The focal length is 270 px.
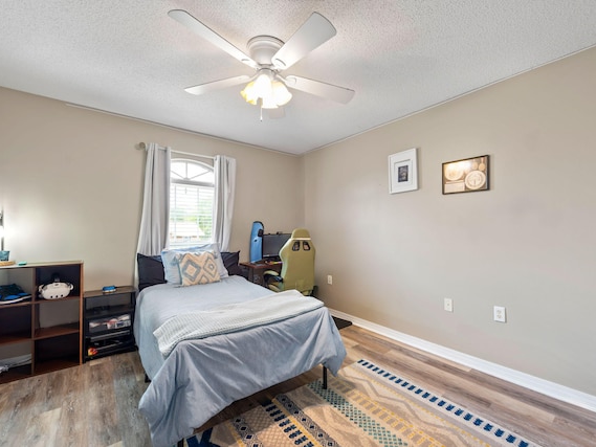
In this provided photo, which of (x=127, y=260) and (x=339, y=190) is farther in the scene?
(x=339, y=190)

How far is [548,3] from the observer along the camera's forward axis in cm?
146

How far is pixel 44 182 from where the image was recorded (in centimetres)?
276

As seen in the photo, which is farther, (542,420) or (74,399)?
(74,399)

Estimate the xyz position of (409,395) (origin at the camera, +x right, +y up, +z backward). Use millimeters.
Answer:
(832, -1276, -1984)

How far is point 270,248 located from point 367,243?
1.41 m

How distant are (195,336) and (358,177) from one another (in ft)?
8.96

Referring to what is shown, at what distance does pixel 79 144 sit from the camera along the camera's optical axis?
2932 mm

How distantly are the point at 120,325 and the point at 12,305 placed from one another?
799mm

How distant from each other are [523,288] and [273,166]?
3.46 metres

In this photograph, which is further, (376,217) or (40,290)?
(376,217)

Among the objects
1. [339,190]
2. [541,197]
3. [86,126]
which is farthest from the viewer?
[339,190]

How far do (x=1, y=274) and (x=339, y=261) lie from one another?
11.4 ft

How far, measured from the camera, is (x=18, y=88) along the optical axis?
103 inches

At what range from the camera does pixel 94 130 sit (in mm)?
3010

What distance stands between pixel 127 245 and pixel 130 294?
1.80ft

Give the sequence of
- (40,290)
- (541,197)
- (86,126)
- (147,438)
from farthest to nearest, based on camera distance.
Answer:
1. (86,126)
2. (40,290)
3. (541,197)
4. (147,438)

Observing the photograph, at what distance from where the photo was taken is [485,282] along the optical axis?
7.66 ft

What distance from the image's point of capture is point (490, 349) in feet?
7.49

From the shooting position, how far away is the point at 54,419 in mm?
1858

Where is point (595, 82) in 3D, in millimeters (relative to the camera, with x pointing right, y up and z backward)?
(2079, 987, -1790)

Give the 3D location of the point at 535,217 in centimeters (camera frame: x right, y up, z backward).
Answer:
(188, 5, -205)

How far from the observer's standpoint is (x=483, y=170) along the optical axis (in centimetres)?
234
